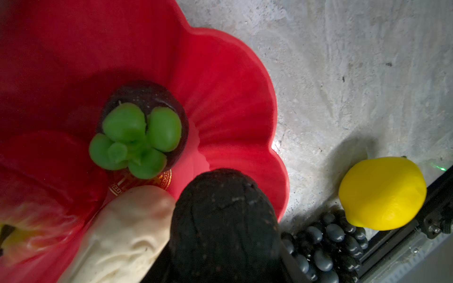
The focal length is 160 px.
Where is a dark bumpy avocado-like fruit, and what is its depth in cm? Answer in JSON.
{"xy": [224, 244], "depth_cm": 6.1}
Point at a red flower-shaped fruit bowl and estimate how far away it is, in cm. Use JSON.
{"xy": [76, 48], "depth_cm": 9.9}
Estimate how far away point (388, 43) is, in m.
0.171
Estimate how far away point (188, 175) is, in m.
0.162
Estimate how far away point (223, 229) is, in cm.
6.4
